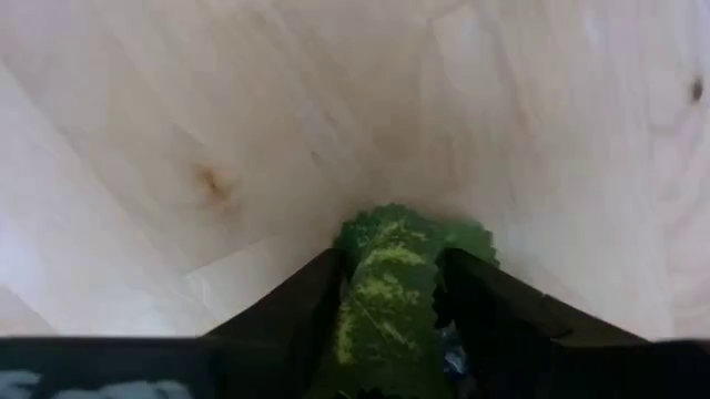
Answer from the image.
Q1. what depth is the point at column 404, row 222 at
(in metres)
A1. Maybe 0.091 m.

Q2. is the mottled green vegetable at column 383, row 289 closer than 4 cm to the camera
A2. No.

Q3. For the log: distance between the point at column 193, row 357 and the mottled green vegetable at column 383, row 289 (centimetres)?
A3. Looks like 4.7 cm.

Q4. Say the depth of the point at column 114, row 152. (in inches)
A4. Its depth is about 3.3 in.

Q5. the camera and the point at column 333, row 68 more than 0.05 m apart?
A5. Yes.

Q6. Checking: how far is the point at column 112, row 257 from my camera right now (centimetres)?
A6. It's about 9.8 cm away.

